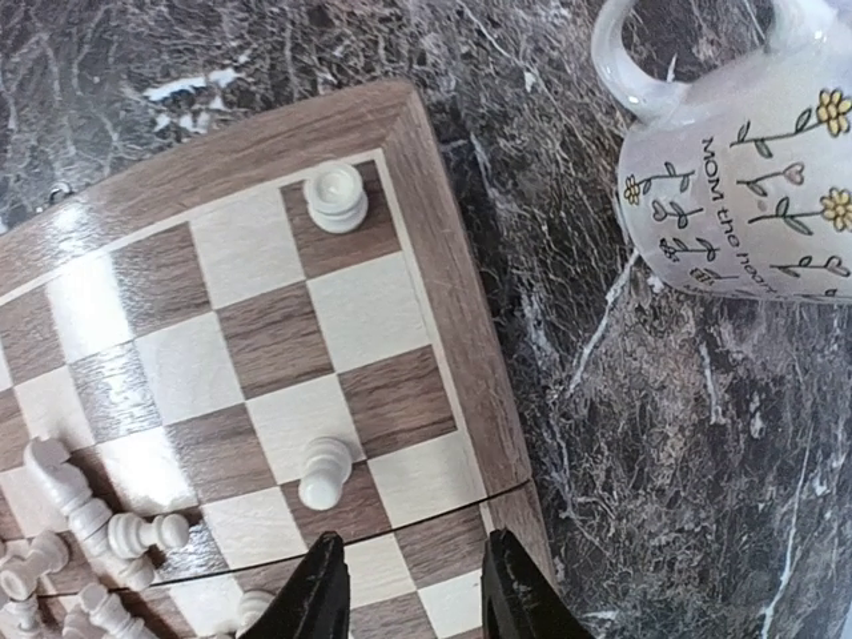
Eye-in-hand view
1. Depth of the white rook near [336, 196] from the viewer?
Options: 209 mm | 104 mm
104 mm
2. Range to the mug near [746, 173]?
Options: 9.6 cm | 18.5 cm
9.6 cm
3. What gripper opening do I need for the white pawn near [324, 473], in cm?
1.3 cm
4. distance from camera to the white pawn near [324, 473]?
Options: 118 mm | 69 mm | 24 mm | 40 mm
118 mm
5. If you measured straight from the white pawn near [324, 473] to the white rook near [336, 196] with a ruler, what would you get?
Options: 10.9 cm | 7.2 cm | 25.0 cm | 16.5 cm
7.2 cm
